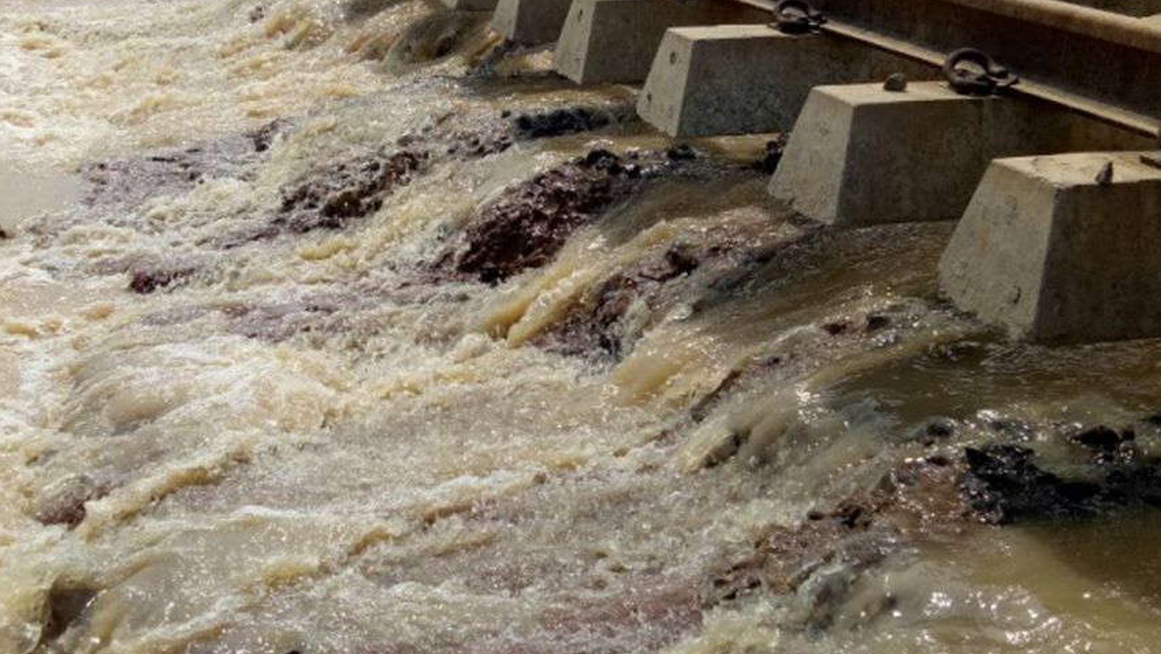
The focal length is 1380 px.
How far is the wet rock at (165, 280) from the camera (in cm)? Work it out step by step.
Edges: (130, 276), (193, 273)
True size ≈ 32.2 cm
Size in the image = sqrt((193 - 130)^2 + (276 - 273)^2) = 63 px
Distance from the camera = focal length * true size / size in the image = 1380 * 32.2 / 63 = 705.3 cm
